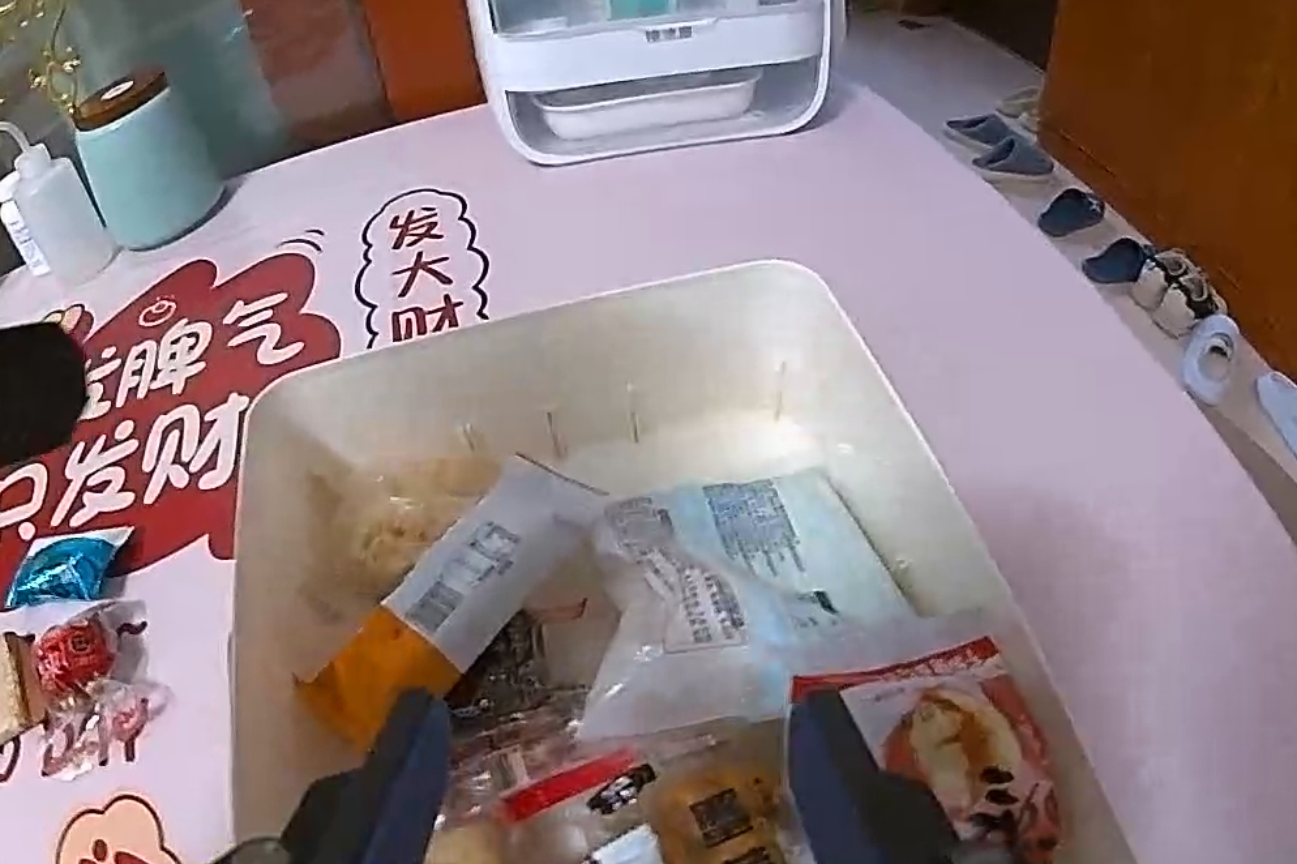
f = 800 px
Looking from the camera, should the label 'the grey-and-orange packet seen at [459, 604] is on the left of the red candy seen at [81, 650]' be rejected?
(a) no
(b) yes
b
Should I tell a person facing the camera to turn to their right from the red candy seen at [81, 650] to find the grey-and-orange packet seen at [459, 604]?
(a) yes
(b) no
b
